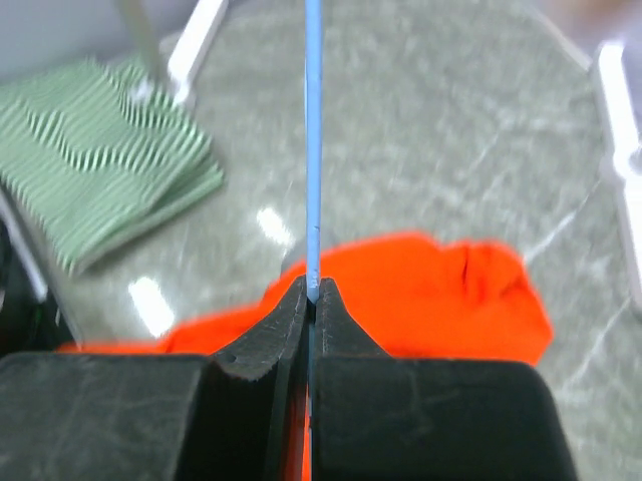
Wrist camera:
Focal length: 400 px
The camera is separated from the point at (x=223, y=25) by 52.6 centimeters.
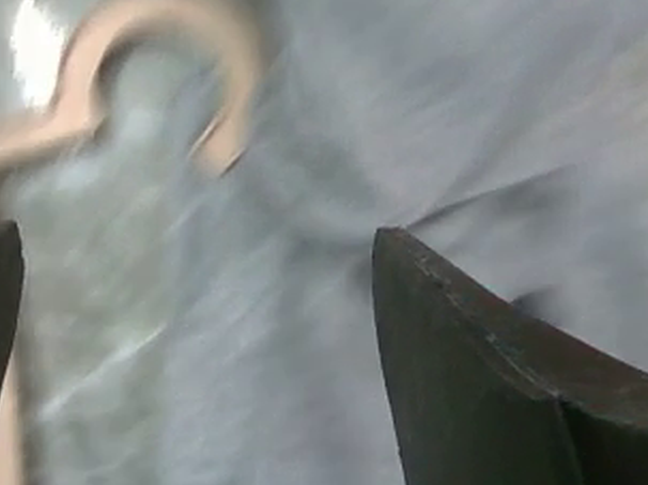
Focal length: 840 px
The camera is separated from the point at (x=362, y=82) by 25.7 centimeters.
